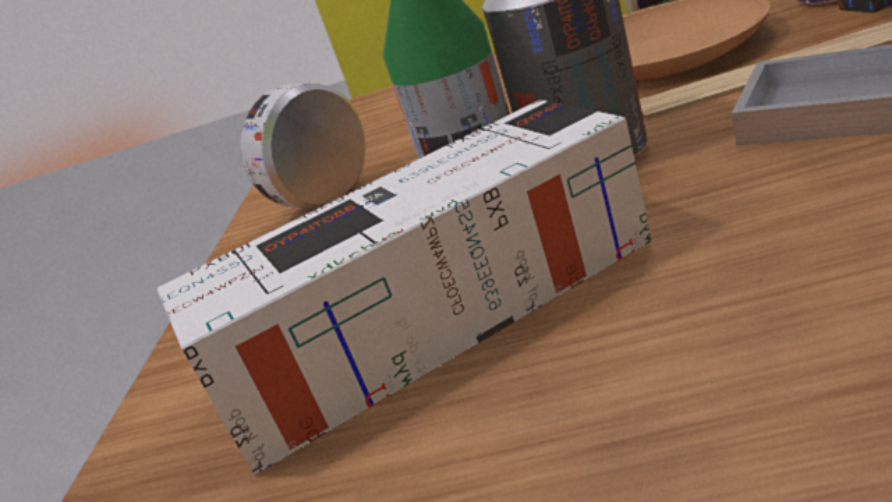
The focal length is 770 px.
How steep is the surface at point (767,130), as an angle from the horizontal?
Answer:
90 degrees
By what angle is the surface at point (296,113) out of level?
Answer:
90 degrees
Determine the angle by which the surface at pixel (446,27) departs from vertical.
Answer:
28 degrees
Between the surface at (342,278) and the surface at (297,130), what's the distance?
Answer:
235 mm
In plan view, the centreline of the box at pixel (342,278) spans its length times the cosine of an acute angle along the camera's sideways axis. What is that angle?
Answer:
28 degrees
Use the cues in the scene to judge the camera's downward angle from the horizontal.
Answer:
26 degrees
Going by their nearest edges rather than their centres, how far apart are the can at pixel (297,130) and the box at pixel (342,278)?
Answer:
152 mm
